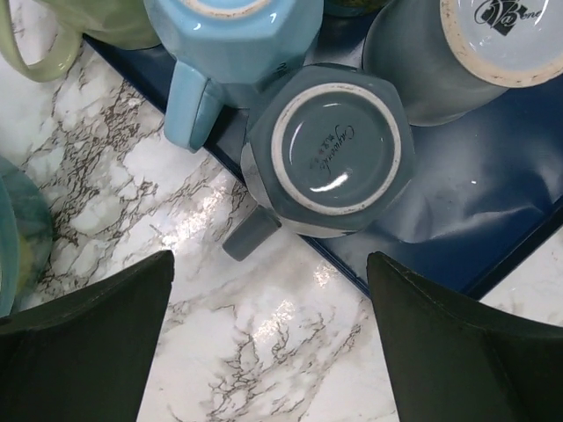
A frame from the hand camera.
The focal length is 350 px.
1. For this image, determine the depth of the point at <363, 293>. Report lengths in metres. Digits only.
0.247
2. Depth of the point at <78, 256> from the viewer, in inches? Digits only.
9.9
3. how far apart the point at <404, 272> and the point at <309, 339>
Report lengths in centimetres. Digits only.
16.8
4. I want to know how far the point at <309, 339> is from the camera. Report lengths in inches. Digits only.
10.3
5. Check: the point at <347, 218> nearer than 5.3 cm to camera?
No.
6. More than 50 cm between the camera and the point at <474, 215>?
No.
